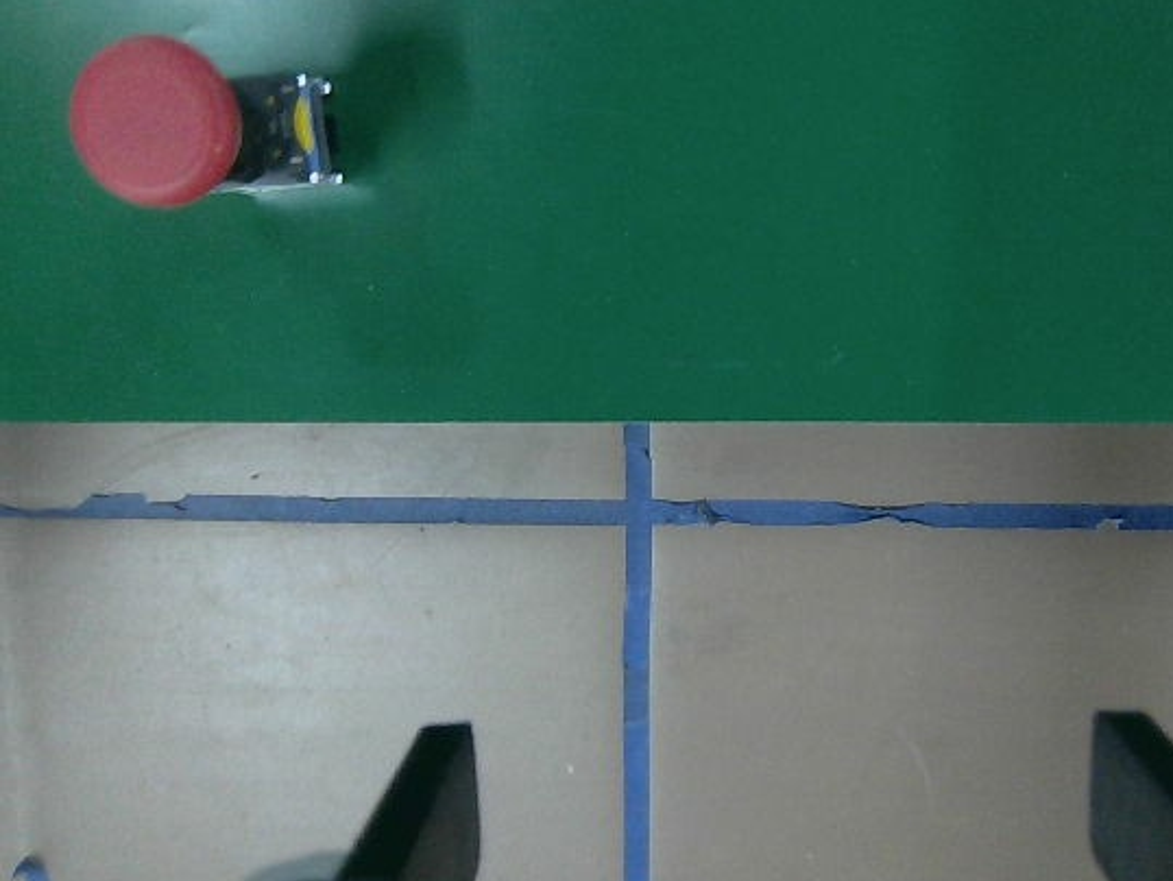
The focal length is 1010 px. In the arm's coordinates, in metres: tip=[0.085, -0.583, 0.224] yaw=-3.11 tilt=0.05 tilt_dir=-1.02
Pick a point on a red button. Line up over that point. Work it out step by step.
Red button: at (153, 118)
Where the gripper would land: (749, 486)
Gap right in the picture ≈ -0.148 m
Gap up in the picture ≈ 0.118 m
Picture right, in the arm's axes = (cos(yaw), sin(yaw)) = (cos(-3.11), sin(-3.11)) = (-1.000, -0.032)
Picture up, in the arm's axes = (-sin(yaw), cos(yaw)) = (0.032, -1.000)
Move = gap right × picture right + gap up × picture up = -0.148 × (-1.000, -0.032) + 0.118 × (0.032, -1.000) = (0.152, -0.113) m
New position = tip + move = (0.085, -0.583) + (0.152, -0.113) = (0.237, -0.696) m
Length of the move = √(0.152² + (-0.113)²) = 0.189 m
Lined up already (within 0.02 m)? 0.189 ≥ 0.02, so no
